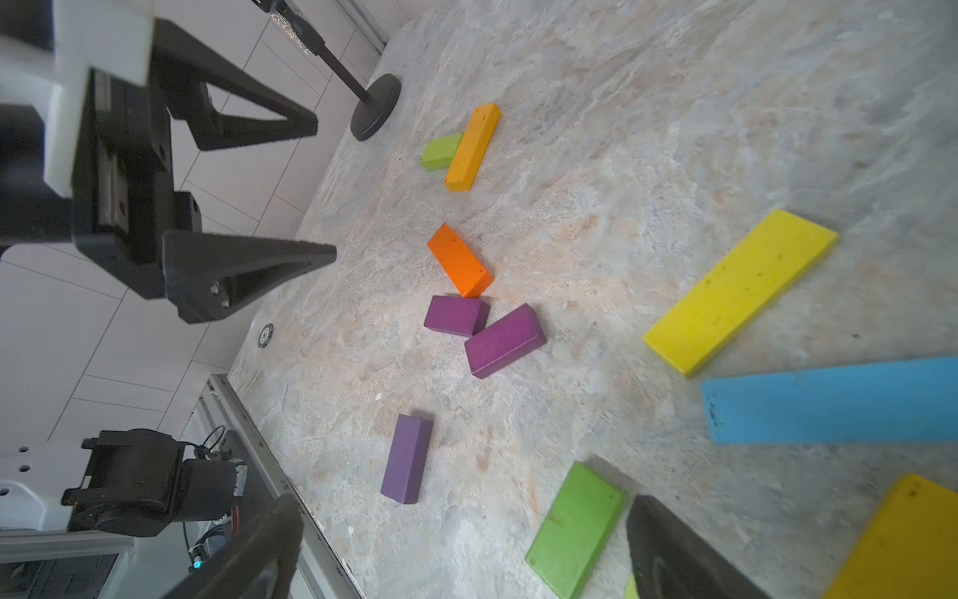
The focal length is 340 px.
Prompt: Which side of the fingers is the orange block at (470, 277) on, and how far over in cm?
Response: 0.3 cm to the right

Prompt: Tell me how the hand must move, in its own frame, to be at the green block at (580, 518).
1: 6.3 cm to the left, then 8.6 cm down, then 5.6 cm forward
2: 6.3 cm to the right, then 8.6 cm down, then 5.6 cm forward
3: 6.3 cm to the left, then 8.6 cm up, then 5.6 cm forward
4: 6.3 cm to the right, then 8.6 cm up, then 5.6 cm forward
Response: 2

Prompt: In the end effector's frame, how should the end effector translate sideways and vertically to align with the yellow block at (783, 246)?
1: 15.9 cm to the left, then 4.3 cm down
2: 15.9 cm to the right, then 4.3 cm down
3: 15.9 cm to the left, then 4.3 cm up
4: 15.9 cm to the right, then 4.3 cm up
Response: 4

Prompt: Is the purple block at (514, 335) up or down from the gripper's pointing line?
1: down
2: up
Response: 1

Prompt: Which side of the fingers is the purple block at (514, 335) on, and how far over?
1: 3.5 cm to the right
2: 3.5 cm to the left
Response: 1

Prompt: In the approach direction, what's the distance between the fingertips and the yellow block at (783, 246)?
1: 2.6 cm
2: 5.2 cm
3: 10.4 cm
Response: 3

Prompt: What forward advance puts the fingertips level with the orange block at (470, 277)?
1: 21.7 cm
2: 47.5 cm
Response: 1

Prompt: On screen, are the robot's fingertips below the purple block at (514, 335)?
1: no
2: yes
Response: 2

